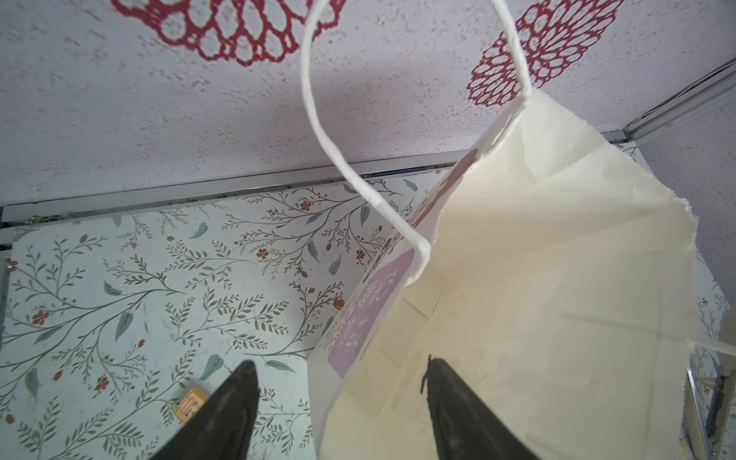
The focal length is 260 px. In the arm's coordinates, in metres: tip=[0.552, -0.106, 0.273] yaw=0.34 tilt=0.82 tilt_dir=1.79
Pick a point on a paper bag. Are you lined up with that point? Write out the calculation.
Paper bag: at (571, 211)
Spot straight below the gripper: (318, 340)
Error right in the picture: about 0.170 m
Error up in the picture: about 0.086 m
Picture right, in the arm's axes = (cos(yaw), sin(yaw)) = (cos(0.34), sin(0.34)) = (0.943, 0.333)
Picture up, in the arm's axes = (-sin(yaw), cos(yaw)) = (-0.333, 0.943)
Move = error right * picture right + error up * picture up = 0.170 * (0.943, 0.333) + 0.086 * (-0.333, 0.943) = (0.132, 0.138) m
New position = tip + move = (0.552, -0.106) + (0.132, 0.138) = (0.684, 0.032) m
Distance to move = sqrt(0.132^2 + 0.138^2) = 0.191 m
Lined up (within 0.02 m)? 0.191 >= 0.02, so no
